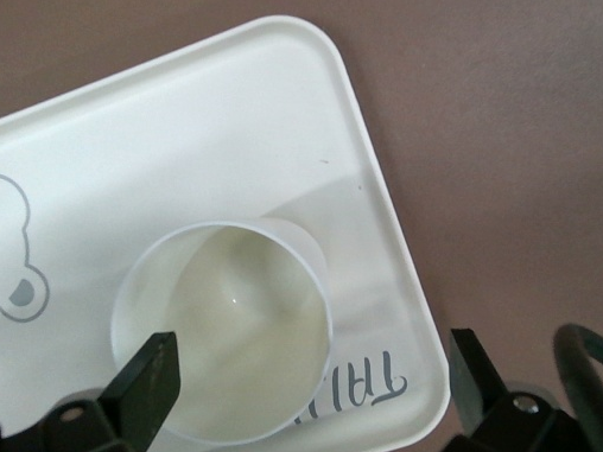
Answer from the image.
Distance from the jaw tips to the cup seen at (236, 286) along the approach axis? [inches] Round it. 3 inches
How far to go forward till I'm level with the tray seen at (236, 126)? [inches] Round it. 3 inches
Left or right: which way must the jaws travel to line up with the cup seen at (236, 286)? Left
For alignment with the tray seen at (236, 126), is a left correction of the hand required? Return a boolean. True
